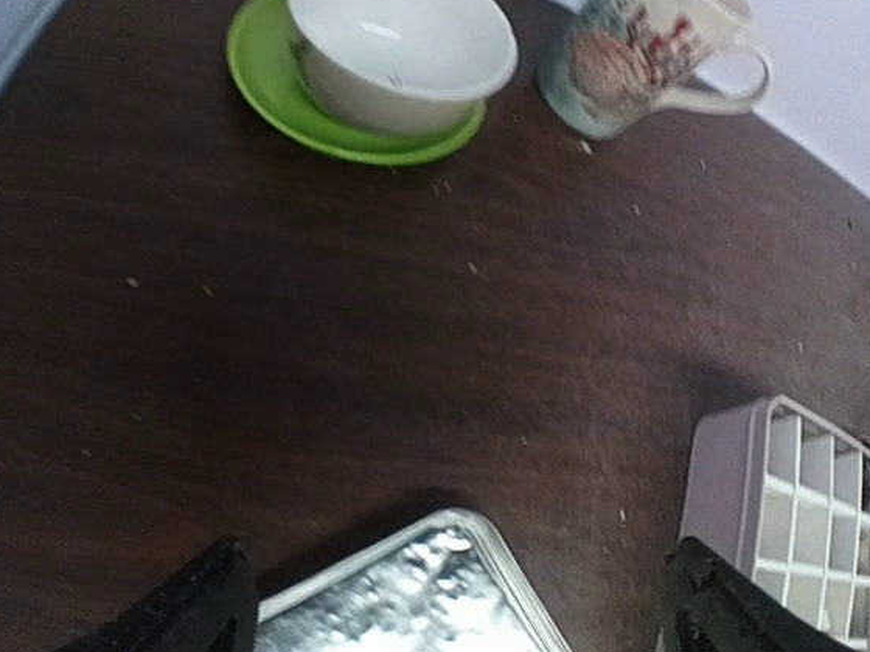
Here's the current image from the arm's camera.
Prompt: To get the patterned mug onto the white divided box at column 786, row 497, is the required image direction down or up?
Response: down

Prompt: Is the gripper located left or right of the patterned mug in the camera view?
Response: left

Prompt: is the robot hand on the right or left of the white divided box at column 786, row 497 in this shot?
Response: left

Prompt: Does moving the gripper forward 5 cm result in the fingertips passing the white divided box at column 786, row 497? Answer yes or no.
Response: no

